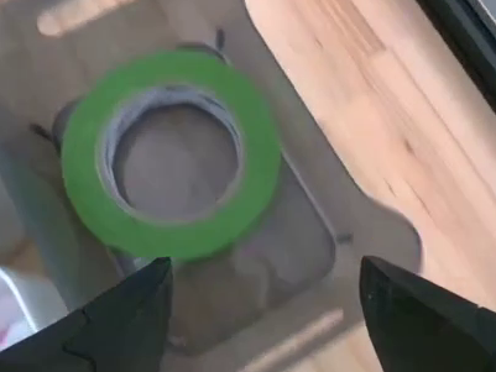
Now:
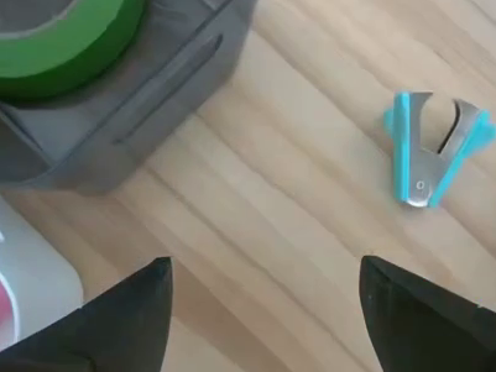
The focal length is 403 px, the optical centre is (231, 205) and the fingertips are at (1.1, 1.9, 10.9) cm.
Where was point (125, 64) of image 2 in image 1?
[231, 250]
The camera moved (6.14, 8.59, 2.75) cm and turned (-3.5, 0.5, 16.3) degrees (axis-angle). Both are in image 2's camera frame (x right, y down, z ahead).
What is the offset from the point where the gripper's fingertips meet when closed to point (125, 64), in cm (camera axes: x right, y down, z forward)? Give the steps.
Match in image 1: (231, 250)
Lens distortion: small
With the camera's turn undone = (231, 250) rotated by (3.5, -0.5, -16.3) degrees = (237, 224)
Disparity in y = 224 - 64 = 160 px
Pixels from centre = 224 - 205 = 19 px
Depth = (focal length * move down - pixels from centre * move ahead) / disparity = (403 * 8.59 - 19 * 2.75) / 160 = (3461.77 - 52.25) / 160 = 3409.52 / 160 = 21.3 cm
Right of the camera = (x - centre x) * depth / focal length = (125 - 231) * 21.3 / 403 = -5.6 cm
Down from the camera = (y - centre y) * depth / focal length = (64 - 205) * 21.3 / 403 = -7.5 cm
From the fingertips = (right, down, depth) - fingertips = (-5.6, -7.5, 21.3) - (1.1, 1.9, 10.9) = (-6.7, -9.4, 10.4) cm
Would closing now pinch that exact spot? no
